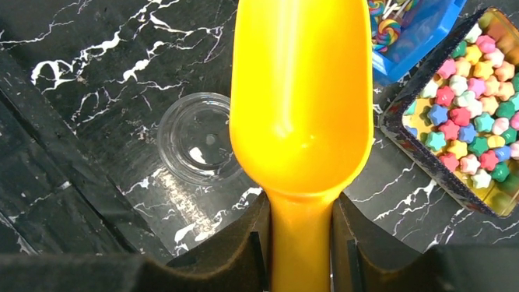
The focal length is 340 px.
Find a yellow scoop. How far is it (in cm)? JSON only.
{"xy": [300, 127], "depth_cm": 15.7}
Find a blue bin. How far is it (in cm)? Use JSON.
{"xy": [431, 16], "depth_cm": 30.5}
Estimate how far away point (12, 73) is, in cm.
31.4
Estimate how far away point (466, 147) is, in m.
0.40
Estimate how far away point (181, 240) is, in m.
0.35
